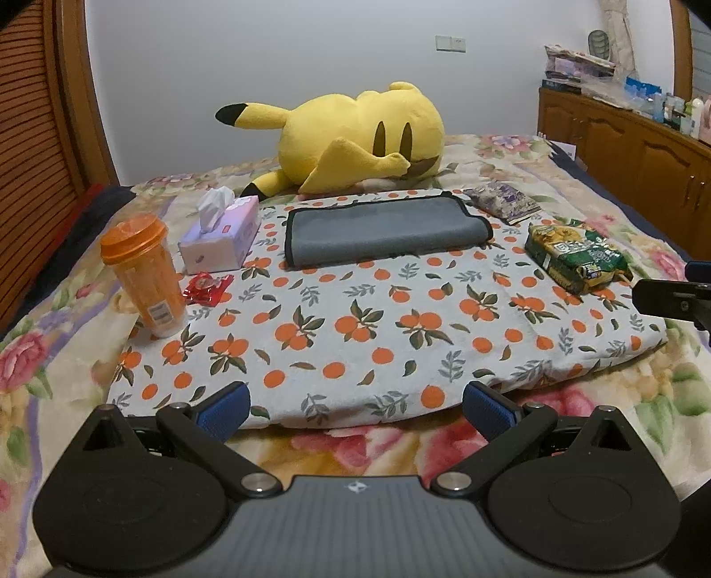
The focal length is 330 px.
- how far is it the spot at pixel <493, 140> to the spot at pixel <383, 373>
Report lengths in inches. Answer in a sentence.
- Measured point to point, the spot at pixel <493, 140> and the spot at pixel <383, 373> are 40.5 inches apart.
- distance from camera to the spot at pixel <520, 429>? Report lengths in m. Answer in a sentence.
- The spot at pixel <520, 429> lies at roughly 0.080 metres from the camera.
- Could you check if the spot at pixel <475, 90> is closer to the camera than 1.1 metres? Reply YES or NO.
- NO.
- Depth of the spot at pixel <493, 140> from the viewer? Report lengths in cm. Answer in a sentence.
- In this image, the depth of the spot at pixel <493, 140> is roughly 97.2 centimetres.
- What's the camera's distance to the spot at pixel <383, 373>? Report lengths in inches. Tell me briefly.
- The depth of the spot at pixel <383, 373> is 11.7 inches.
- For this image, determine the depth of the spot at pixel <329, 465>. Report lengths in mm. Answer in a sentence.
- The range from the camera to the spot at pixel <329, 465> is 250 millimetres.
